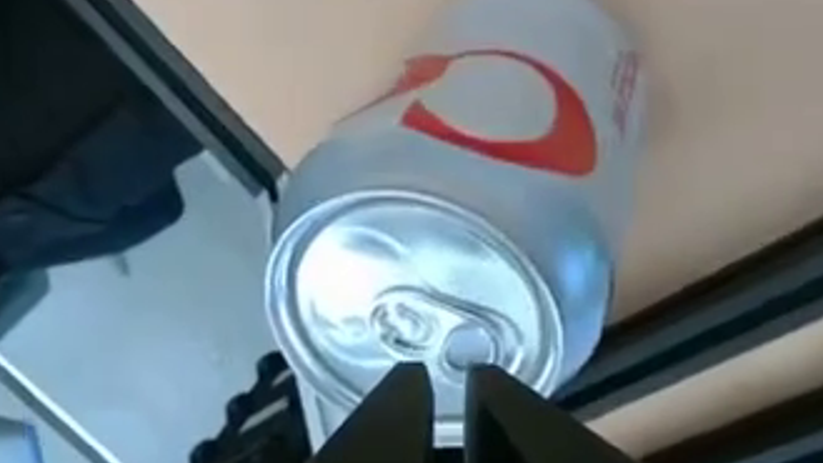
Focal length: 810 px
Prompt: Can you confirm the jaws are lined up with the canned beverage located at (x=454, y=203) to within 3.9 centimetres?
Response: yes

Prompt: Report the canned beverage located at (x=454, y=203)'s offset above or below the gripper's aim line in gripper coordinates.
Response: up: 2.2 centimetres

